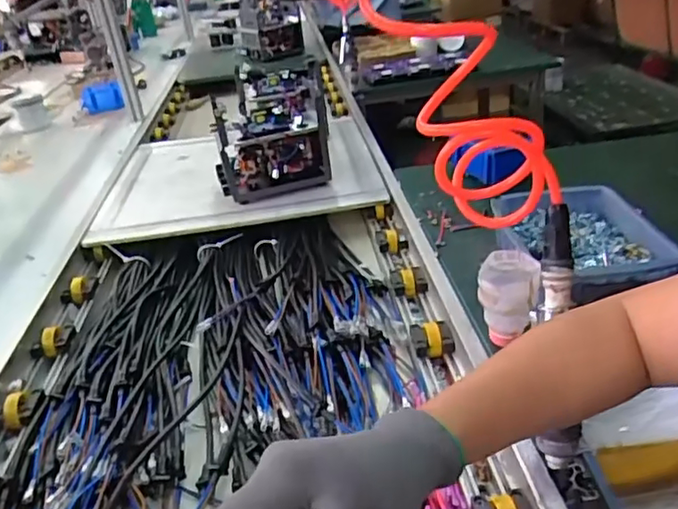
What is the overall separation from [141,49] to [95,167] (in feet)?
4.232

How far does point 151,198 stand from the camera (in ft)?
4.091

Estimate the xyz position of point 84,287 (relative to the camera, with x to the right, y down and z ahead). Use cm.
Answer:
(-43.6, 5.6, 101.2)

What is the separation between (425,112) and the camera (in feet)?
1.538

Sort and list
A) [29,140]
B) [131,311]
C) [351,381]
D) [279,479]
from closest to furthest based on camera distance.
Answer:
[279,479]
[351,381]
[131,311]
[29,140]

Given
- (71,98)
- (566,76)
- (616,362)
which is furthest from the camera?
(566,76)

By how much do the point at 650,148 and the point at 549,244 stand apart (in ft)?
2.496

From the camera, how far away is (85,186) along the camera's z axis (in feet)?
5.262

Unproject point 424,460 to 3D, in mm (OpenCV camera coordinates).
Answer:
(46, 111, 319)

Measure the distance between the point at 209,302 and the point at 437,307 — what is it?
1.272ft

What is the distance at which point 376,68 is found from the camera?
187.9cm

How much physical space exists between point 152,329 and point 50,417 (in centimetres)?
22.8

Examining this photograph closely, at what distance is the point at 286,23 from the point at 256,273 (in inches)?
56.40

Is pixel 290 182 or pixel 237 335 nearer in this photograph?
pixel 237 335

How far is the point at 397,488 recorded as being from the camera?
12.24 inches

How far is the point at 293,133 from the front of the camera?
112.5 centimetres

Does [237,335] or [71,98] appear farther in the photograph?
[71,98]

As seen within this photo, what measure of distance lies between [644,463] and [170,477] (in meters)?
0.517

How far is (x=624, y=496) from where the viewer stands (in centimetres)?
63.7

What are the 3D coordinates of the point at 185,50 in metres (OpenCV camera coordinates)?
(-0.678, -0.898, 2.606)

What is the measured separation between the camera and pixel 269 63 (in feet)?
7.087

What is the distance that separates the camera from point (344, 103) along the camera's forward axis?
5.927 ft
